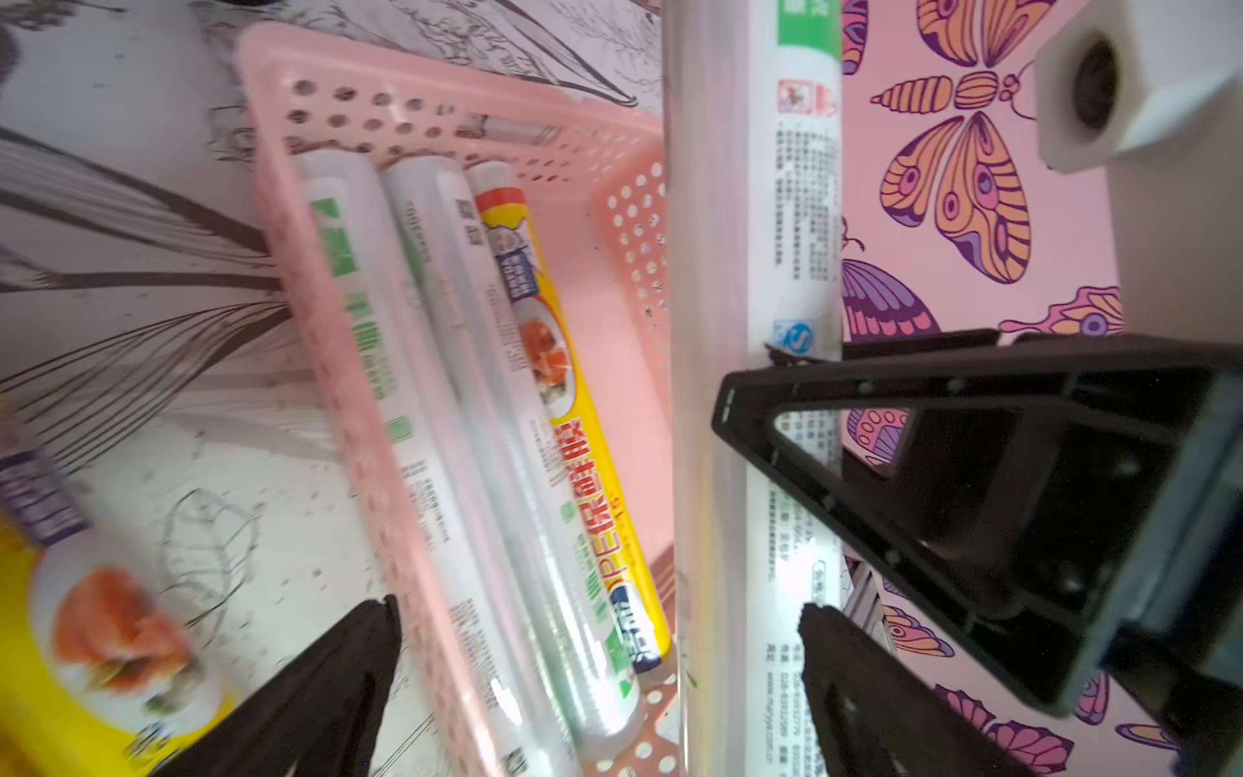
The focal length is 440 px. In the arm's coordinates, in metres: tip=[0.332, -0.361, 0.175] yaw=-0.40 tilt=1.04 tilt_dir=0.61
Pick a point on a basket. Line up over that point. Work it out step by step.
Basket: pixel (470, 113)
Going straight down, the gripper lands at: (435, 597)
Error right in the image ≈ -0.013 m, ignoring height (the point only appears right of the landing spot because of the viewpoint)
Error up in the image ≈ 0.200 m
Image right, in the arm's axes = (cos(yaw), sin(yaw)) = (cos(-0.40), sin(-0.40)) = (0.921, -0.389)
Image up, in the arm's axes = (-sin(yaw), cos(yaw)) = (0.389, 0.921)
Move = error right × image right + error up × image up = -0.013 × (0.921, -0.389) + 0.200 × (0.389, 0.921) = (0.066, 0.189) m
Target = tip + move = (0.332, -0.361) + (0.066, 0.189) = (0.398, -0.172) m
Length of the move = √(0.066² + 0.189²) = 0.200 m
Lined up before the move (within 0.02 m)? 0.200 ≥ 0.02, so no
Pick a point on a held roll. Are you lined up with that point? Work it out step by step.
Held roll: pixel (753, 236)
Going straight down, the gripper lands at: (435, 597)
Error right in the image ≈ 0.024 m
Error up in the image ≈ 0.089 m
Image right, in the arm's axes = (cos(yaw), sin(yaw)) = (cos(-0.40), sin(-0.40)) = (0.921, -0.389)
Image up, in the arm's axes = (-sin(yaw), cos(yaw)) = (0.389, 0.921)
Move = error right × image right + error up × image up = 0.024 × (0.921, -0.389) + 0.089 × (0.389, 0.921) = (0.057, 0.073) m
Target = tip + move = (0.332, -0.361) + (0.057, 0.073) = (0.389, -0.288) m
Length of the move = √(0.057² + 0.073²) = 0.093 m
Lined up (within 0.02 m)? 0.093 ≥ 0.02, so no
